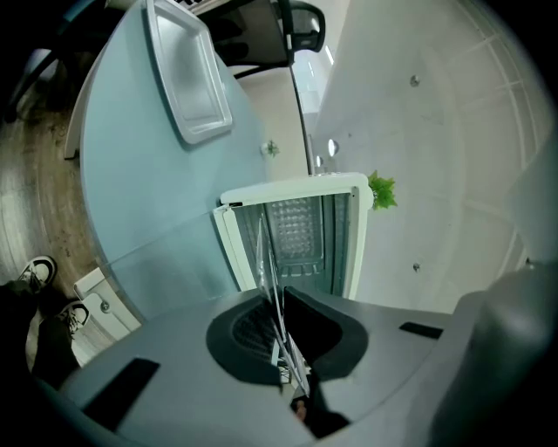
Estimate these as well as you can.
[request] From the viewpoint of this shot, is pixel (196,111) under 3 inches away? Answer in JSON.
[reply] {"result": false}
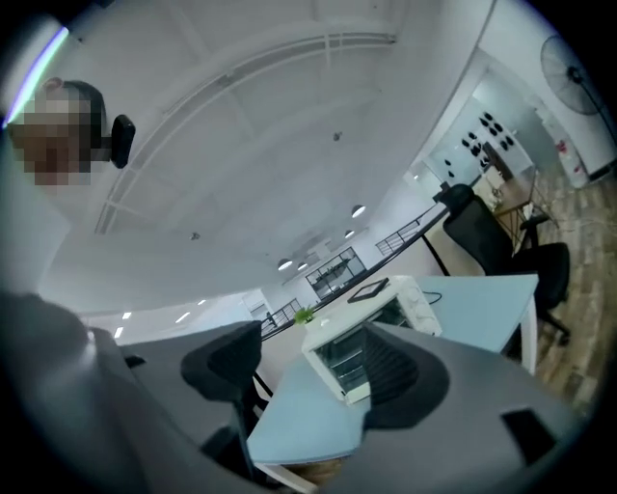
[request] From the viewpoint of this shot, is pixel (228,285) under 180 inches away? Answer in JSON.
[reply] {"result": true}
